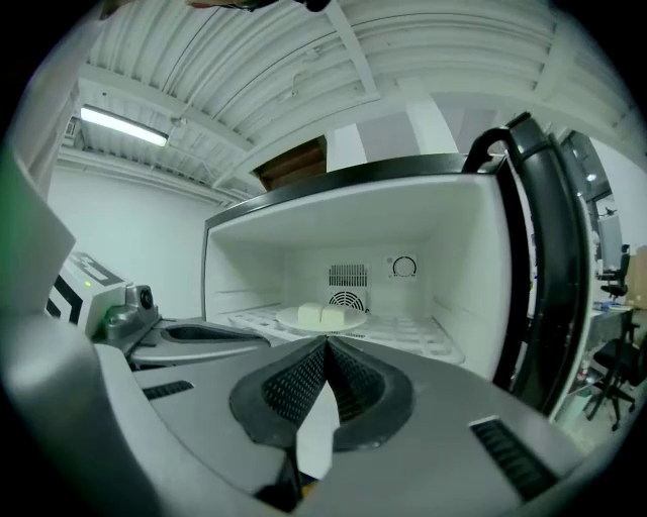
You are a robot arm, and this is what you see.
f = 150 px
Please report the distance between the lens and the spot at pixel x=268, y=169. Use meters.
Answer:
2.606 m
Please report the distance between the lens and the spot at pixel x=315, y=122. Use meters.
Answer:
1.577 m
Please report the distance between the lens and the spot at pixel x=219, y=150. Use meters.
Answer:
2.116 m
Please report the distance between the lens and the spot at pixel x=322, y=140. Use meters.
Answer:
2.019 m
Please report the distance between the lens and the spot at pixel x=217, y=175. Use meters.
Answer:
2.778 m
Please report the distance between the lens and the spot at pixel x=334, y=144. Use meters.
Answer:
1.716 m
